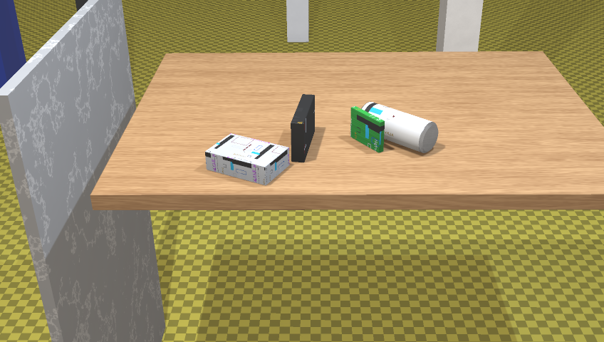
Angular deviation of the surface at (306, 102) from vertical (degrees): 89 deg
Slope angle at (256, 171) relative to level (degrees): 90 deg
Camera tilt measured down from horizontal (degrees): 29 deg
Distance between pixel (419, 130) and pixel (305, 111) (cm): 18.6 centimetres
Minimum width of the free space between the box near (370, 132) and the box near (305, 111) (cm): 6.4 centimetres
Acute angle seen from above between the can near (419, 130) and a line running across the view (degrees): 42 deg
